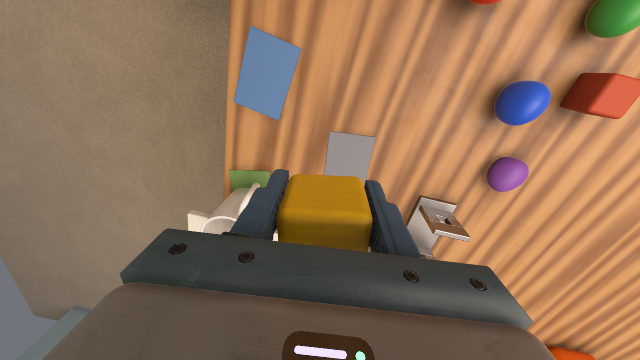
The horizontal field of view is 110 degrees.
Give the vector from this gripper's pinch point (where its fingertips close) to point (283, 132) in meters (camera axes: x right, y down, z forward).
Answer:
(-0.066, -0.086, 0.223)

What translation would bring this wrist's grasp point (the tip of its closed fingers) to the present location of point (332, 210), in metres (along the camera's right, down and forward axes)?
(0.002, 0.011, -0.045)

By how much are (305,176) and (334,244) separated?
0.052 m

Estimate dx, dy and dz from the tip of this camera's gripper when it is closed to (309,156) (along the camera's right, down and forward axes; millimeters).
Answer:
(-23, -47, 239)

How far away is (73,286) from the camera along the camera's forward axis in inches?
72.91

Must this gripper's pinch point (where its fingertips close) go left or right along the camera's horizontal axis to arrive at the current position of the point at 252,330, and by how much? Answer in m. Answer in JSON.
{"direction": "left", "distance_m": 0.019}

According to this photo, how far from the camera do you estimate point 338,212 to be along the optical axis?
118 mm

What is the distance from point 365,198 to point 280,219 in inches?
1.99

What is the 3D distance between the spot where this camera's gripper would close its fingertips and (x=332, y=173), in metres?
0.247

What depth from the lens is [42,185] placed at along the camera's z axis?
1.418 meters

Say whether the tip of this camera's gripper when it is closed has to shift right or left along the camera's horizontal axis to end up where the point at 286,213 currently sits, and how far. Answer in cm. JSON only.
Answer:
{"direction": "left", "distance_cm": 2.2}

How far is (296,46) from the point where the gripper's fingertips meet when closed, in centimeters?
25.8

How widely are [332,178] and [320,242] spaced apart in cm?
4.7

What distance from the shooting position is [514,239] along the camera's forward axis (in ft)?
1.468

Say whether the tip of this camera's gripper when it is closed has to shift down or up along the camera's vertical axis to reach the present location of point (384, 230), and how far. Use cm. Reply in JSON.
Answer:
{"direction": "down", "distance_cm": 1.9}

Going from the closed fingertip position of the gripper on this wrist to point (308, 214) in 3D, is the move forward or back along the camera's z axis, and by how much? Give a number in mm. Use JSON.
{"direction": "back", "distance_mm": 47}

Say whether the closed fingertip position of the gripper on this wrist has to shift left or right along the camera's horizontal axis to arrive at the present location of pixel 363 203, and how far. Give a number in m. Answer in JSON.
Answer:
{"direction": "right", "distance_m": 0.020}

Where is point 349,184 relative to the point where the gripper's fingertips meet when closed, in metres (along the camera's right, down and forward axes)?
(0.015, -0.002, -0.019)

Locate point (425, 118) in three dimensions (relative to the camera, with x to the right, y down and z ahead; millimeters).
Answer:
(167, -98, 360)

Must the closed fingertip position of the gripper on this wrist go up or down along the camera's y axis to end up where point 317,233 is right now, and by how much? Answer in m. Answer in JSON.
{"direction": "down", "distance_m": 0.023}
